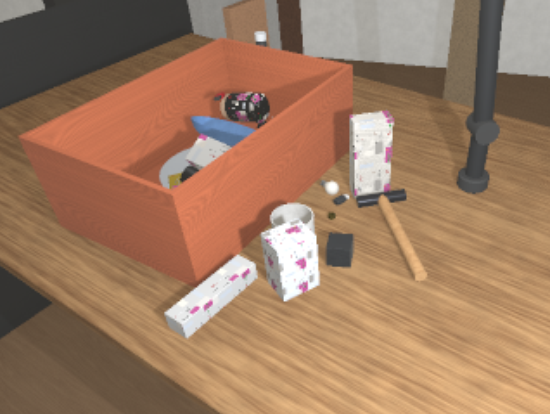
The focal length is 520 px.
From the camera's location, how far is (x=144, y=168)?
1.345 metres

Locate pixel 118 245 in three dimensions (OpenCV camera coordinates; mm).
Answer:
(-312, 79, 1097)

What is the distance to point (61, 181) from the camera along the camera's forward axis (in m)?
1.081

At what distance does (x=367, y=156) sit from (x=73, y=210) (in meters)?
0.622

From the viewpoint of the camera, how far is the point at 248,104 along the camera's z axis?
4.225 feet

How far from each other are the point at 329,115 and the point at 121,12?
105.3 cm

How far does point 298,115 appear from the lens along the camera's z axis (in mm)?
1112

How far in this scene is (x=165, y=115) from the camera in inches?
53.23

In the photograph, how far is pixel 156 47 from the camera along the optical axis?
2.065m

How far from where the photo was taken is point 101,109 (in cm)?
120.1

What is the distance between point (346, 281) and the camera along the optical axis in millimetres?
977

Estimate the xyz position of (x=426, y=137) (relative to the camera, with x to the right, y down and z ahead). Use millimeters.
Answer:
(411, -188, 1380)

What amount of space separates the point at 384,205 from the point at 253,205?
28.6 centimetres

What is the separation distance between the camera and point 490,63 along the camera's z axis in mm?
990

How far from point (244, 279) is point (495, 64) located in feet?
2.104

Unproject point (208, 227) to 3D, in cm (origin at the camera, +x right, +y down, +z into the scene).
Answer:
(-11.8, 3.9, 97.2)
